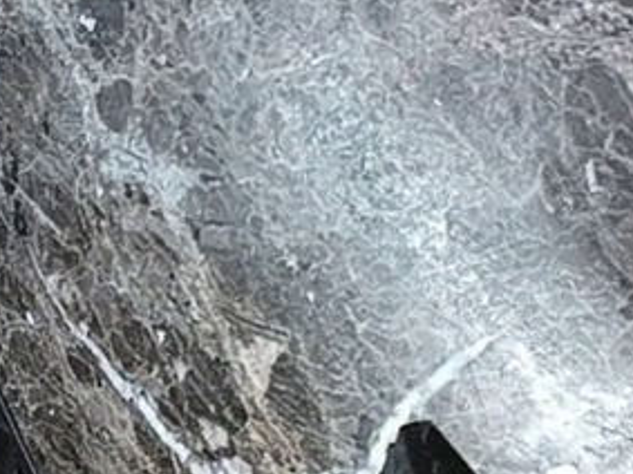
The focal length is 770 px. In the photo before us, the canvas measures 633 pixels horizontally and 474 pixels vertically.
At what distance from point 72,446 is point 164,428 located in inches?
2.06

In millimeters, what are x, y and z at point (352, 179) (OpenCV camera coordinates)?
(8, -12, 164)

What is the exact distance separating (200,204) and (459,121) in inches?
2.98

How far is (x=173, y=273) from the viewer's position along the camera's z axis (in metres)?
0.203

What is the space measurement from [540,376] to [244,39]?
102mm

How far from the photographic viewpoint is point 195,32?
18.8cm

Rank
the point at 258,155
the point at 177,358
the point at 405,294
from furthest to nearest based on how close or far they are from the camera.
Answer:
the point at 177,358 → the point at 258,155 → the point at 405,294

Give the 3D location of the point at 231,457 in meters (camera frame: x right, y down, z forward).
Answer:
(-0.021, 0.058, 0.196)

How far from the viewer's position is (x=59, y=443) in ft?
0.819

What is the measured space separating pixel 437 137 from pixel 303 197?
37 mm

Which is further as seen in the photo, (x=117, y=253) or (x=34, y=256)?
(x=34, y=256)

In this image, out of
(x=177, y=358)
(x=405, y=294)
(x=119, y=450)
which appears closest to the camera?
(x=405, y=294)

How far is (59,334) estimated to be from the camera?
241mm

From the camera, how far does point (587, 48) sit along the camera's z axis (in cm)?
12.9

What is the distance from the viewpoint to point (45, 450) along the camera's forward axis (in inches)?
10.05

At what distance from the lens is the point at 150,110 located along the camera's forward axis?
20.2 centimetres

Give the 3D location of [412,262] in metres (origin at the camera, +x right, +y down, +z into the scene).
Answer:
(0.020, 0.005, 0.157)

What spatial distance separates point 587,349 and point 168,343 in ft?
0.379

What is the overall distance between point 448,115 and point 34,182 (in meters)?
0.151

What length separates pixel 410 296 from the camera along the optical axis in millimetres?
158

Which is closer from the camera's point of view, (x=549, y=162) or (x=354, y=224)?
(x=549, y=162)

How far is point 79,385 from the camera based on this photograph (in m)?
0.237

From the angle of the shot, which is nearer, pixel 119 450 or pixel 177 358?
pixel 177 358
